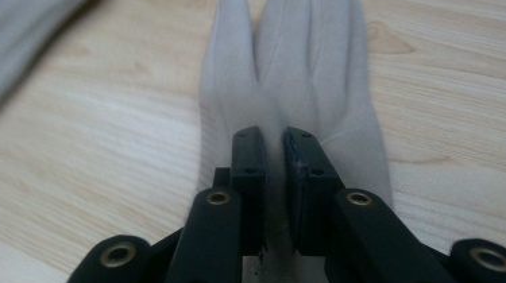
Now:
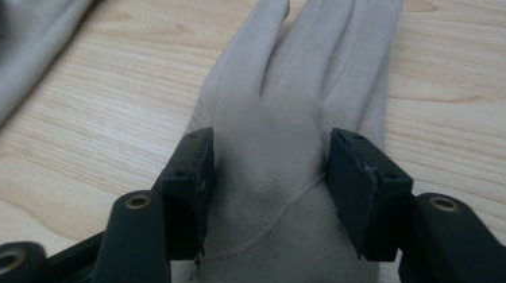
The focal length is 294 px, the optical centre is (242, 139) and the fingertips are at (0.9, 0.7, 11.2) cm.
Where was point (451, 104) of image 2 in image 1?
[416, 165]
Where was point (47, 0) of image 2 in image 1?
out of view
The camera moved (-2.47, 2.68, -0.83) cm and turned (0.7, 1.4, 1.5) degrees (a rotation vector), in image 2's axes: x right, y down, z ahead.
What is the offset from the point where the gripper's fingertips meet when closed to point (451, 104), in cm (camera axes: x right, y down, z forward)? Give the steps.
Same point in image 1: (416, 165)
Lens distortion: small
Corrected for the turn = (416, 165) rotated by (-0.7, -1.4, -1.5) degrees = (407, 164)
Shift in y = 164 - 104 = 60 px
Pixels from centre = 164 - 139 = 25 px
Depth = (focal length · move down - pixels from centre · move ahead) / shift = (294 · 2.68 - 25 · (-0.83)) / 60 = (787.92 - (-20.75)) / 60 = 808.67 / 60 = 13.5 cm
Right of the camera = (x - centre x) · depth / focal length = (451 - 242) · 13.5 / 294 = 9.6 cm
Down from the camera = (y - centre y) · depth / focal length = (104 - 139) · 13.5 / 294 = -1.6 cm
From the fingertips = (right, down, depth) - fingertips = (9.6, -1.6, 13.5) - (0.9, 0.7, 11.2) = (8.7, -2.3, 2.3) cm
Would closing now pinch that exact spot? no
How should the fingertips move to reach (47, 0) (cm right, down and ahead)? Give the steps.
Same point in image 1: out of view, so can't triangulate
Estimated depth ≈ 15.0 cm
Right of the camera = (x - centre x) · depth / focal length = (47 - 242) · 15.0 / 294 = -9.9 cm
Down from the camera = (y - centre y) · depth / focal length = (0 - 139) · 15.0 / 294 = -7.1 cm
From the fingertips = (right, down, depth) - fingertips = (-9.9, -7.1, 15.0) - (0.9, 0.7, 11.2) = (-10.8, -7.8, 3.8) cm
Would closing now pinch that exact spot? no
